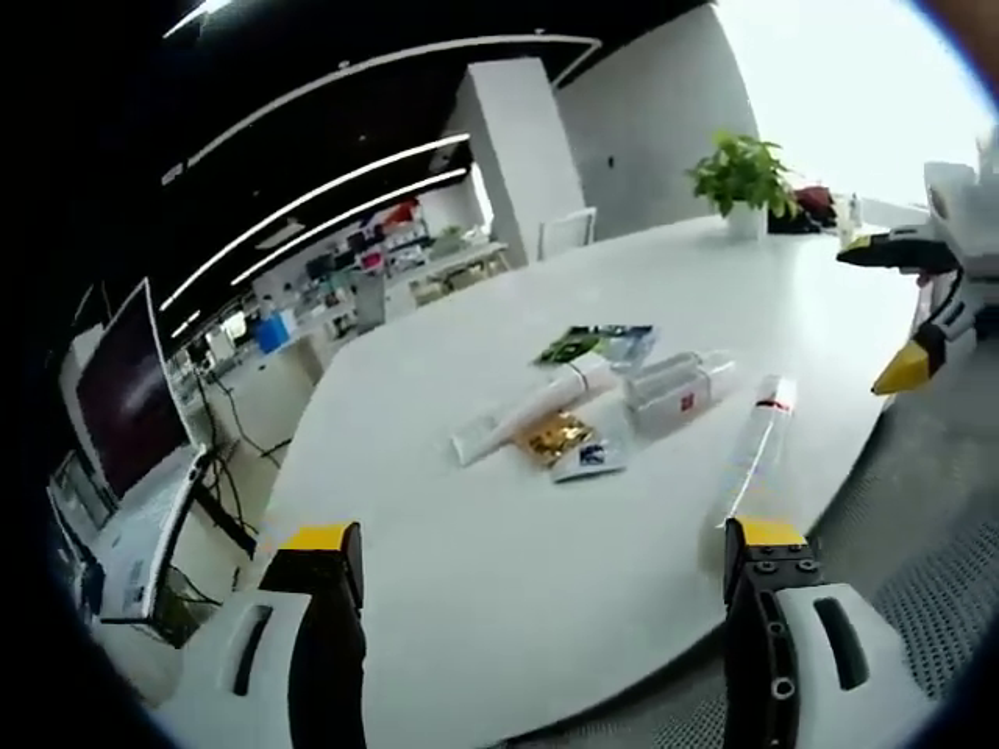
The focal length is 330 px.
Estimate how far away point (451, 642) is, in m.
0.165
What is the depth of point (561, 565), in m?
0.202
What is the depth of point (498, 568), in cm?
21.1
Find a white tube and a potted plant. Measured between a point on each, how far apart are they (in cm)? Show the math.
White tube: at (587, 373), depth: about 35.5 cm
Potted plant: at (740, 178), depth: about 67.6 cm
Gap in the image plane: about 79.4 cm
Depth gap = 67.6 - 35.5 = 32.1 cm
Total distance = sqrt(gap in the image plane^2 + depth gap^2) = sqrt(79.4^2 + 32.1^2) = 85.6 cm
